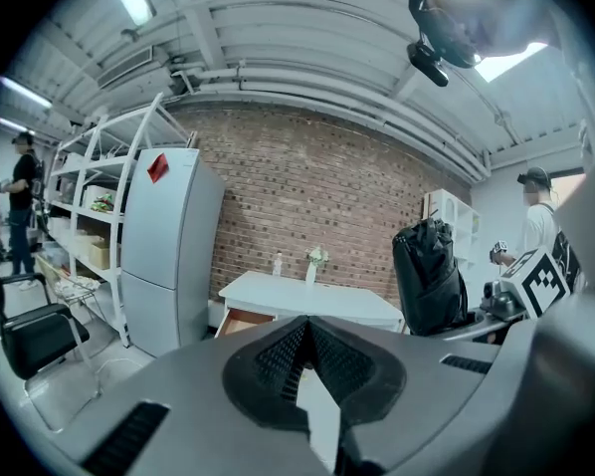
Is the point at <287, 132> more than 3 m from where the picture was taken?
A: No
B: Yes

A

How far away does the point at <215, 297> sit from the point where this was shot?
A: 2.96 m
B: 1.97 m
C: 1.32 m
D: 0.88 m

C

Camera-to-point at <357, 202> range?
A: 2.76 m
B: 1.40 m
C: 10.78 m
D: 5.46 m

B

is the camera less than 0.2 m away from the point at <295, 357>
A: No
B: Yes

B

